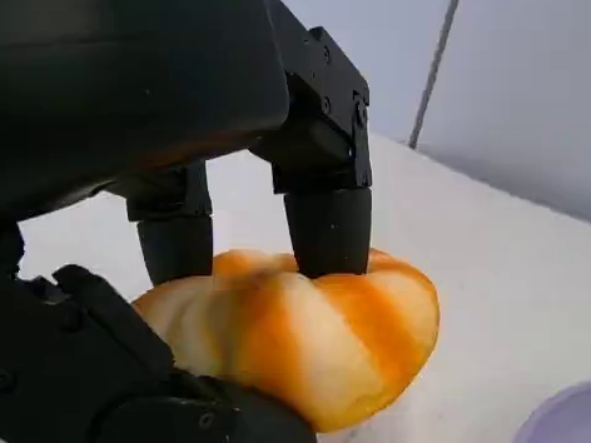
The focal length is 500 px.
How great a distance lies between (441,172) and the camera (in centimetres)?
44.3

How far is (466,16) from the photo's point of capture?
1.352ft

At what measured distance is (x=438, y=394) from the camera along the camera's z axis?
0.715 ft

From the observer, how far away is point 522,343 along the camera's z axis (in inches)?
10.18

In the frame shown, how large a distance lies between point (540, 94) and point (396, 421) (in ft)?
1.048

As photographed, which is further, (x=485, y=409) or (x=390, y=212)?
(x=390, y=212)

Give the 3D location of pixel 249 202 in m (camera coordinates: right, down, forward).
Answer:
(-0.031, -0.013, 0.343)

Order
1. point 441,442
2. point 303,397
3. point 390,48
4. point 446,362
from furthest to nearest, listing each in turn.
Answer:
point 390,48 > point 446,362 > point 441,442 > point 303,397

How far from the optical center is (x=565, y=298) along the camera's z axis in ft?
0.993

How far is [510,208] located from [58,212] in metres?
0.335

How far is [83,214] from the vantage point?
0.990 feet

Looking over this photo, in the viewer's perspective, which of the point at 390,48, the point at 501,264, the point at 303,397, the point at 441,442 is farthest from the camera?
the point at 390,48

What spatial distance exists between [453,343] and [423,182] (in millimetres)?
196

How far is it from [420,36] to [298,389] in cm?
40.4

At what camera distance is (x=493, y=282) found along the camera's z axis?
0.306 meters

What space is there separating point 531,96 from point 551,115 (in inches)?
0.89

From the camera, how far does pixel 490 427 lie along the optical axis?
0.206m

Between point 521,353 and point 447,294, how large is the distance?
0.052 meters

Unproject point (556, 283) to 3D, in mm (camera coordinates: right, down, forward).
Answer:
(169, 40, 315)

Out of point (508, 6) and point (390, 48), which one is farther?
point (390, 48)

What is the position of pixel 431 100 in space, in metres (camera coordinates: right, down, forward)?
(0.124, -0.110, 0.456)

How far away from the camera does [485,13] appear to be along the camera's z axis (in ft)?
1.325

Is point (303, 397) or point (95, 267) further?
point (95, 267)
